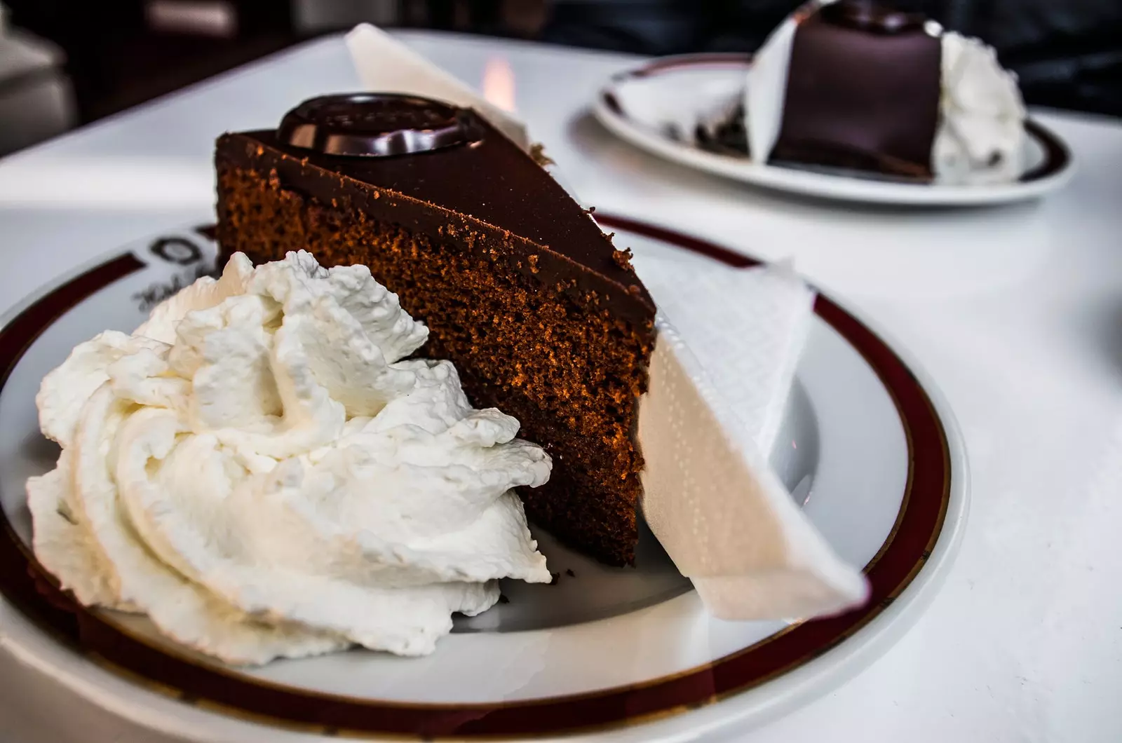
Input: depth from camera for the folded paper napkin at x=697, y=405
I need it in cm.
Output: 20.5
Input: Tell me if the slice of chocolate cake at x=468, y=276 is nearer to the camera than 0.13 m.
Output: no
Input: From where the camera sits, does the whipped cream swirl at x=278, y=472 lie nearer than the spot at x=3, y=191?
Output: yes
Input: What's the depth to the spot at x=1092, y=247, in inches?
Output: 13.9
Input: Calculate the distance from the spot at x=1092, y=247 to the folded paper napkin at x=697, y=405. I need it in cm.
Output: 19.9
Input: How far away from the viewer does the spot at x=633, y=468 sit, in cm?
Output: 23.0
